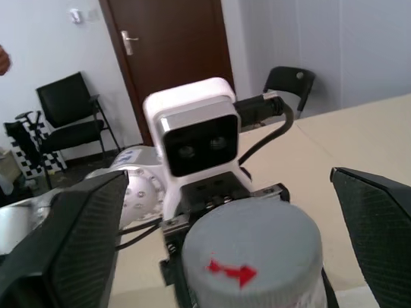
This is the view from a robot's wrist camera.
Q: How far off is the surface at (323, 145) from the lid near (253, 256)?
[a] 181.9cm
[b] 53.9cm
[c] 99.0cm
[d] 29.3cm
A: [b]
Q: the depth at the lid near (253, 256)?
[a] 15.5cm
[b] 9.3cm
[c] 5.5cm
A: [b]
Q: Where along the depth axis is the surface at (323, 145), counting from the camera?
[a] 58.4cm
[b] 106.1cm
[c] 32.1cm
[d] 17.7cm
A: [a]
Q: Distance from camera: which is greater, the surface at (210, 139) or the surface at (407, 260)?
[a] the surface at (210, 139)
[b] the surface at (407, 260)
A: [a]
